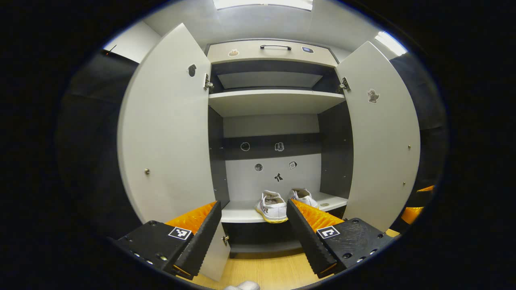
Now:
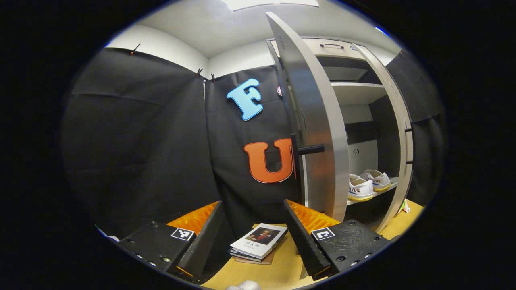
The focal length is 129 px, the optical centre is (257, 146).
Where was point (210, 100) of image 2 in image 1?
hidden
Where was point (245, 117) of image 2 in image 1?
hidden
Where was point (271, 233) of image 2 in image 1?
hidden
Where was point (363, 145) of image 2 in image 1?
[304, 158]
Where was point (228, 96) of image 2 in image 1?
hidden
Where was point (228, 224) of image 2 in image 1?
hidden
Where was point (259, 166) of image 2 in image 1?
hidden
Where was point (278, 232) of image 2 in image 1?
hidden
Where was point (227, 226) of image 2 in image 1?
hidden
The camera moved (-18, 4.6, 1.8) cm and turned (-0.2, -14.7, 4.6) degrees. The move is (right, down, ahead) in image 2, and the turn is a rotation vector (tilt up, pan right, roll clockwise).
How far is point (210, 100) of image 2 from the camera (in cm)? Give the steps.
In image 1: hidden, so can't triangulate
Depth ≈ 92.9 cm
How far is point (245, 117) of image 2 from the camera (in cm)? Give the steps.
In image 1: hidden, so can't triangulate
Depth ≈ 91.1 cm
